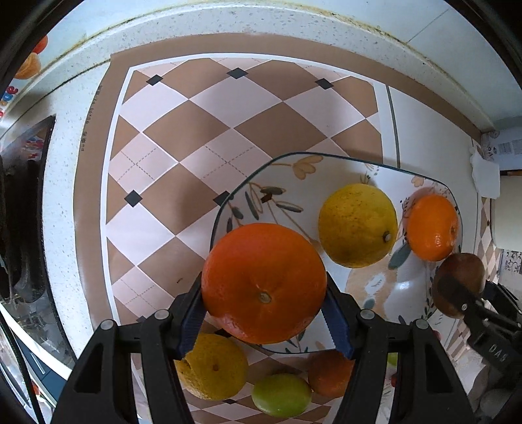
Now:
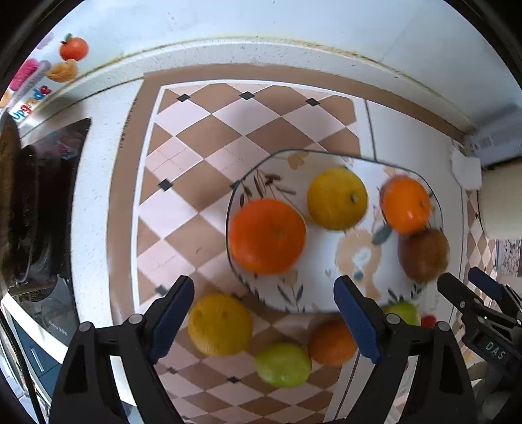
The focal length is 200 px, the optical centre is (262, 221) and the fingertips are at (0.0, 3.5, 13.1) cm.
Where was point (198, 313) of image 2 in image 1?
[182, 363]
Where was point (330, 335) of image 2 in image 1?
[331, 363]
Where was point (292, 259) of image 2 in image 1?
[297, 302]
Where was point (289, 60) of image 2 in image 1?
[294, 30]
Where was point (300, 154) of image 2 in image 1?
[311, 159]
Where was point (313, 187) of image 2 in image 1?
[329, 210]
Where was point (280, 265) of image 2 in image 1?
[280, 308]
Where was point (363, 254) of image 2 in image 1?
[377, 281]
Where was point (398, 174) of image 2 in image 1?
[427, 186]
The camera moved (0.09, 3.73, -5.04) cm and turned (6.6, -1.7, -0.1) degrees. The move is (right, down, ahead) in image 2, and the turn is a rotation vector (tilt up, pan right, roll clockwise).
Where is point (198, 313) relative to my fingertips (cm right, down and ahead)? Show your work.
Match in image 1: (182, 363)
Lens distortion: too large to triangulate
Estimated depth ≈ 15.1 cm
Right of the camera ≈ -5.5 cm
Down from the camera ≈ 7.8 cm
Offset = (right, down, depth) − fingertips = (-5.5, 7.8, 15.1) − (0.0, 3.5, 13.1) = (-5.5, 4.3, 2.0) cm
Between the fingers? no
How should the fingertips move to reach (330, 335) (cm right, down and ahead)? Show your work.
Match in image 1: (331, 363)
Lens distortion: too large to triangulate
Estimated depth ≈ 16.1 cm
Right of the camera ≈ 6.5 cm
Down from the camera ≈ 10.9 cm
Offset = (right, down, depth) − fingertips = (6.5, 10.9, 16.1) − (0.0, 3.5, 13.1) = (6.5, 7.4, 3.0) cm
Between the fingers? no
